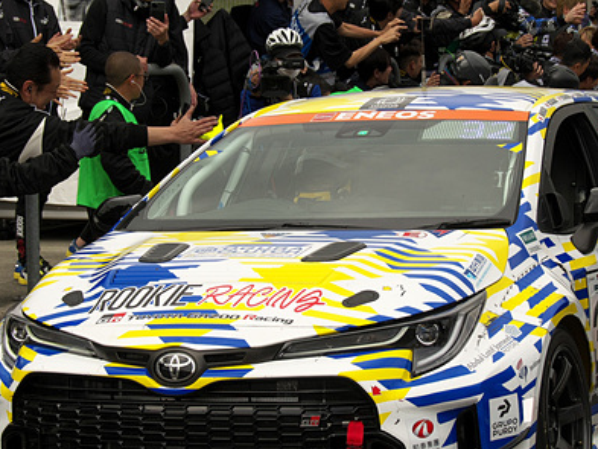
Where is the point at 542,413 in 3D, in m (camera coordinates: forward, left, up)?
(5.09, -0.79, -0.62)

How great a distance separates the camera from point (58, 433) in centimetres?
503

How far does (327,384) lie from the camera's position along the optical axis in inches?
188

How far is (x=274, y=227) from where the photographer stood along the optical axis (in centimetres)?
583

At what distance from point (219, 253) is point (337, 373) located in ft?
2.84

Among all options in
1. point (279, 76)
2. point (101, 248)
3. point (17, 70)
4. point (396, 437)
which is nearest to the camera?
point (396, 437)

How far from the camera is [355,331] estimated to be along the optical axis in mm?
4839

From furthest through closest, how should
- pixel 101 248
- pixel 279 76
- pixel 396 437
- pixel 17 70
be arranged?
pixel 279 76 → pixel 17 70 → pixel 101 248 → pixel 396 437

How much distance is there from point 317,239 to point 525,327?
2.78 feet

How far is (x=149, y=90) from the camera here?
950cm

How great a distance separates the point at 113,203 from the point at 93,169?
229cm

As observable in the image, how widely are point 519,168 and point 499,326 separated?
1074 millimetres

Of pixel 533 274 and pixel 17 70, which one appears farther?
pixel 17 70

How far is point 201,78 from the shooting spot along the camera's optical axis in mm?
11115

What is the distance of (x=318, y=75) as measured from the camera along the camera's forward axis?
10.9 meters

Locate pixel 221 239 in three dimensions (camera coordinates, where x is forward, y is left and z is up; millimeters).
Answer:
(5662, 279, -55)

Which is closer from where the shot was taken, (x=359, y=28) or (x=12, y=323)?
(x=12, y=323)

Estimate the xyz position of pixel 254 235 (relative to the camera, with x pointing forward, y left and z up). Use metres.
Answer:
(5.71, 0.16, -0.04)

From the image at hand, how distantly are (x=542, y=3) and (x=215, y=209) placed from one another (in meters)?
10.3

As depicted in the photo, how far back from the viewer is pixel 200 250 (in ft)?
18.1

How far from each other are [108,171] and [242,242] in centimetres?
297

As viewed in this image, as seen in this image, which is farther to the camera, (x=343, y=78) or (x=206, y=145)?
(x=343, y=78)

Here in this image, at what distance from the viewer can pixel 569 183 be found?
20.6 feet
